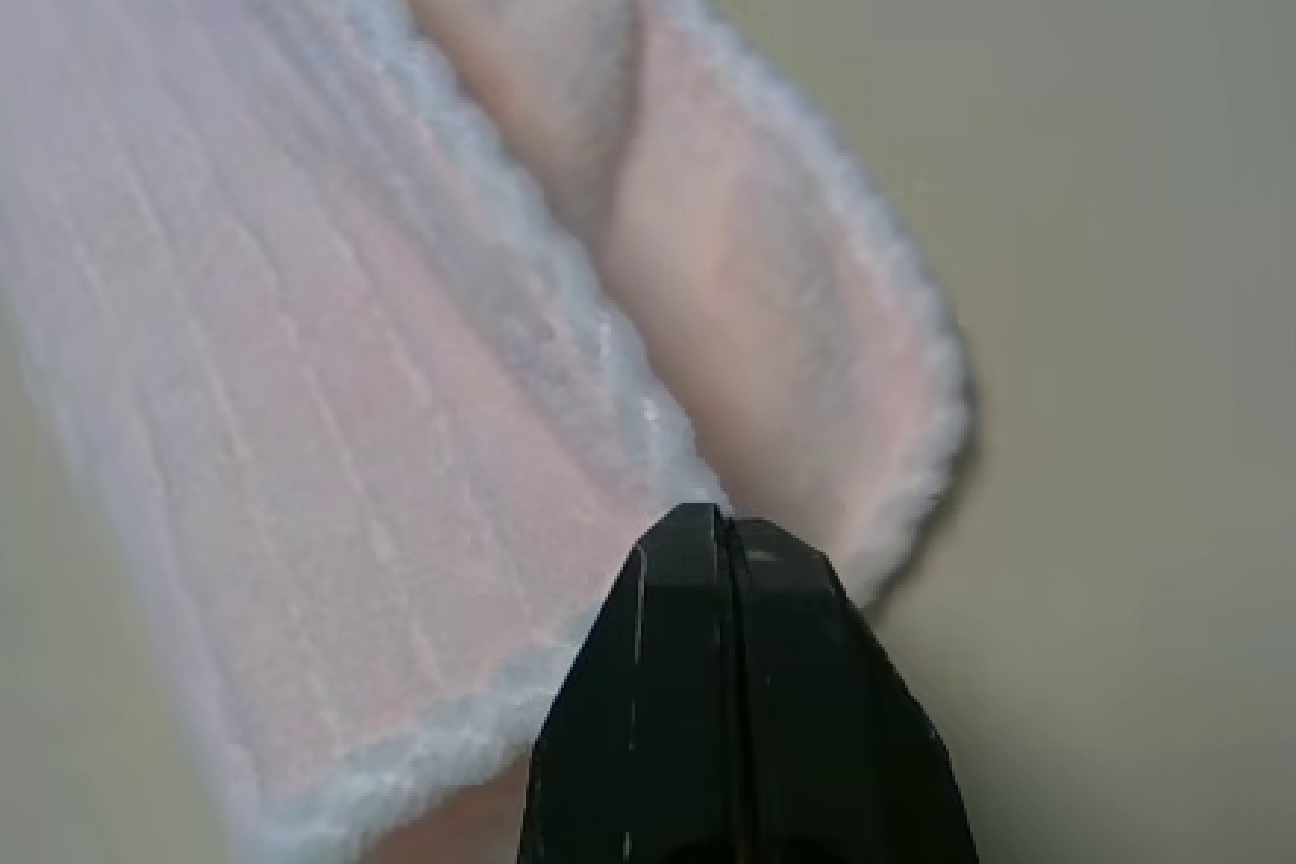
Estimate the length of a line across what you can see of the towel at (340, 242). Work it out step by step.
Physical size: about 13.1 cm
Opposite edges: (29, 376), (759, 64)
Size in pixels = sqrt((759 - 29)^2 + (376 - 64)^2) = 794 px
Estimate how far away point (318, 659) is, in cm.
15.3
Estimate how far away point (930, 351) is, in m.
0.177
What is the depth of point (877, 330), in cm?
17.9
